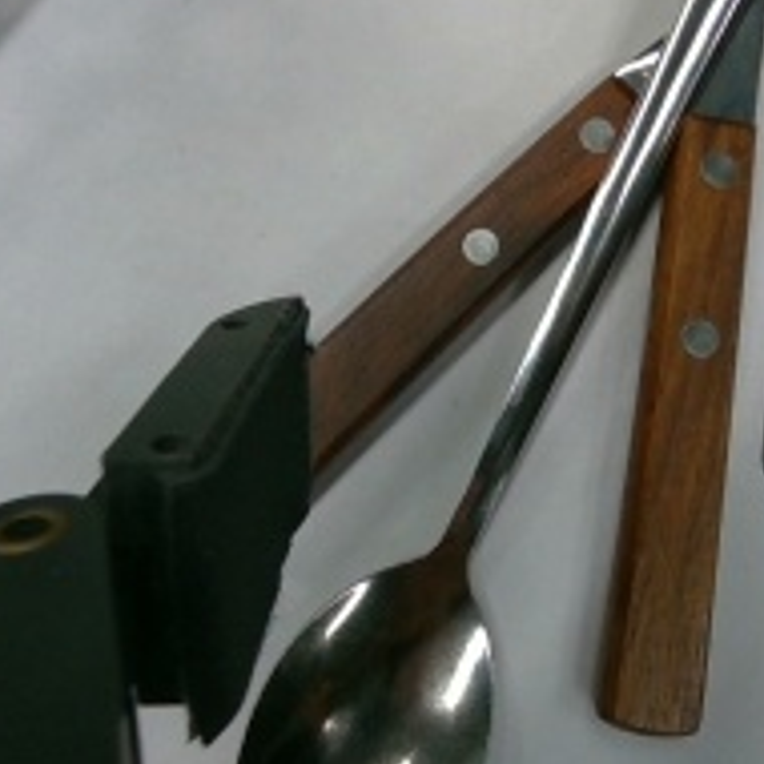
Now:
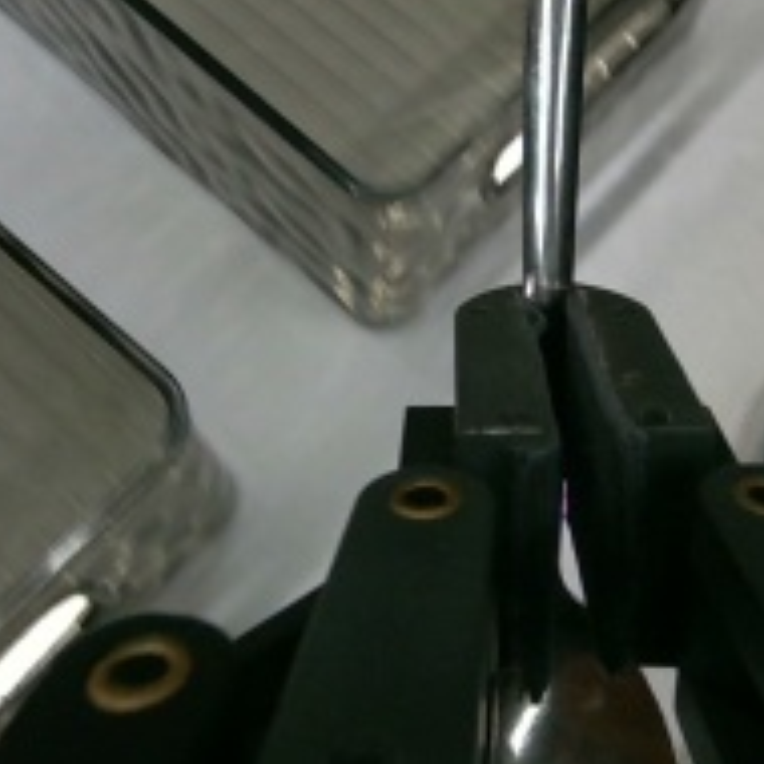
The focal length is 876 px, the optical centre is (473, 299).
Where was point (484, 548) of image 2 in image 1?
on the gripper
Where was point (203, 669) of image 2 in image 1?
on the gripper
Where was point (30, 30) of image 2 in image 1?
out of view
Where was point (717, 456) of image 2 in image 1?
on the gripper
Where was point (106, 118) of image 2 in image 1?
out of view
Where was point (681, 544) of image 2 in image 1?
on the gripper
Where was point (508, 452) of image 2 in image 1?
on the gripper
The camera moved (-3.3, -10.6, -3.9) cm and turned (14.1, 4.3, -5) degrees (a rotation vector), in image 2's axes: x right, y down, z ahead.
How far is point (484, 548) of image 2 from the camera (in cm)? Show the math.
Same point in image 1: it moves with the camera, so can't triangulate
Depth by eye: about 6.4 cm
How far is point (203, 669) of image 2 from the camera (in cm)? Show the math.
Same point in image 1: it moves with the camera, so can't triangulate
Depth by eye: about 5.7 cm
